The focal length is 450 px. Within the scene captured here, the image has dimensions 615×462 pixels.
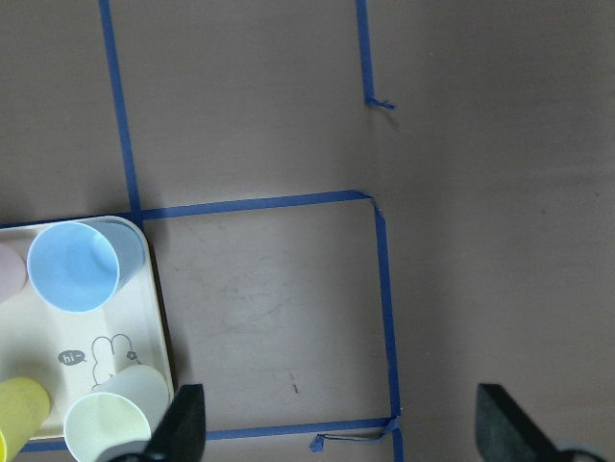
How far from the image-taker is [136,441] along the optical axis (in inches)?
17.09

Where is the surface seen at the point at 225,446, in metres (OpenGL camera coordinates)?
(-0.090, -0.227, -0.476)

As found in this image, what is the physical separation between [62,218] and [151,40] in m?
0.196

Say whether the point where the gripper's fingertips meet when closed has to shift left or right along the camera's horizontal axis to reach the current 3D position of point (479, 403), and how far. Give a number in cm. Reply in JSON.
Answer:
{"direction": "right", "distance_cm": 4.2}

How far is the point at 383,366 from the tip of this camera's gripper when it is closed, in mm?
316

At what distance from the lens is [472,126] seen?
426 millimetres

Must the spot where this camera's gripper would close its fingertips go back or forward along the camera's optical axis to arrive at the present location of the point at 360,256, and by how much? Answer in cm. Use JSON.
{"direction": "forward", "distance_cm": 28.5}

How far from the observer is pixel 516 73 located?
419 mm

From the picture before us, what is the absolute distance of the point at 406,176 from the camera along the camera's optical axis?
43.3 centimetres

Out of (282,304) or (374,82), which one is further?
(282,304)

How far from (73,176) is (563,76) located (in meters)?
0.482

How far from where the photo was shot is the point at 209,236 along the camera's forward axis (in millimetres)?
446

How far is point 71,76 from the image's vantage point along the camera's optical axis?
0.427 meters

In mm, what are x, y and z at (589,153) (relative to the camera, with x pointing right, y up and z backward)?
(269, 76, -427)

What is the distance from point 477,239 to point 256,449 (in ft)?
1.041

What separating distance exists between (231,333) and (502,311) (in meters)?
0.276

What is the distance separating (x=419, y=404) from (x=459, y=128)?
11.13 inches

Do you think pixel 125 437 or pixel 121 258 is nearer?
pixel 121 258

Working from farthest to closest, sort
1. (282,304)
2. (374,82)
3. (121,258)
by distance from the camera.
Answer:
(282,304), (374,82), (121,258)

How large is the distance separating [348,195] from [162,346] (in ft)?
0.798

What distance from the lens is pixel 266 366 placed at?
0.463m

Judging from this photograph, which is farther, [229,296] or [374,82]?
[229,296]

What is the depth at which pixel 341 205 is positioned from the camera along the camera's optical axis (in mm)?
438

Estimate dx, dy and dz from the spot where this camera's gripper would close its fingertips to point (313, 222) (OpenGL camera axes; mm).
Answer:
(-9, 67, -281)

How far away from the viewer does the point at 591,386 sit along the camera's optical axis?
18.05 inches

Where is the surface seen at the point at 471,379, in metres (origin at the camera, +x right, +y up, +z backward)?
(0.167, -0.151, -0.460)

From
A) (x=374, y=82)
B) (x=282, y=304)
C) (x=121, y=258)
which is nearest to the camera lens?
(x=121, y=258)
